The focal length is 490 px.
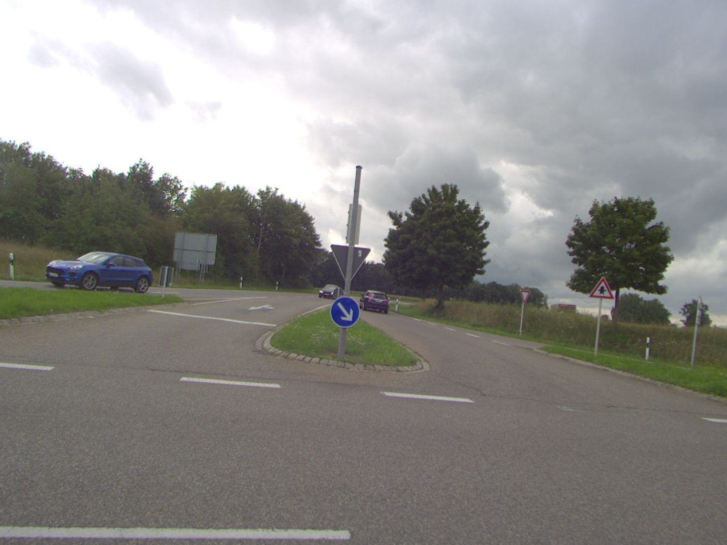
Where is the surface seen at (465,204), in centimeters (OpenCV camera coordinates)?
(896, -577, 4375)

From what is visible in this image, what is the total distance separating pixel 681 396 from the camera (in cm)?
1118

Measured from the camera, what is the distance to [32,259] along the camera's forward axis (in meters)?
27.6

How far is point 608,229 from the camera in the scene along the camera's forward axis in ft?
94.2

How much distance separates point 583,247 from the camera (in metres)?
29.6

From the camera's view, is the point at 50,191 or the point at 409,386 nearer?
the point at 409,386

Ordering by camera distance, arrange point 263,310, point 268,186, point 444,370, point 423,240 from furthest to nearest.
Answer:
point 268,186
point 423,240
point 263,310
point 444,370

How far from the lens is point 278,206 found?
59932 mm

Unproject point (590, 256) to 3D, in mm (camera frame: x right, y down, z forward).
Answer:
(14127, -928, 31040)

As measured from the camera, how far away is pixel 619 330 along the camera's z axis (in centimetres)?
2971

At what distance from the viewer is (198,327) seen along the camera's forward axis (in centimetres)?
1256

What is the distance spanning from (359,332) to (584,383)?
20.1 ft

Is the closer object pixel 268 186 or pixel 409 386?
pixel 409 386

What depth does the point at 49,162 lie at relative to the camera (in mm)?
46155

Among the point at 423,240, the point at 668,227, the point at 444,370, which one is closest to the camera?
the point at 444,370

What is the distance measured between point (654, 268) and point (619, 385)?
1927 cm

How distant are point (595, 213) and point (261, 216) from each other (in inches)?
1666

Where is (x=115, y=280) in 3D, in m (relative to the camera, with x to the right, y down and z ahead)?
(-10.61, 0.35, 20.85)

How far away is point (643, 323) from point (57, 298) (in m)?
30.2

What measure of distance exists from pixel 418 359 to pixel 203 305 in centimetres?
1261

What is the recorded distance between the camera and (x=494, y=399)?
26.0 feet

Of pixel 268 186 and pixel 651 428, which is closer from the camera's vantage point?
pixel 651 428

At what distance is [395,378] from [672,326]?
89.6 feet
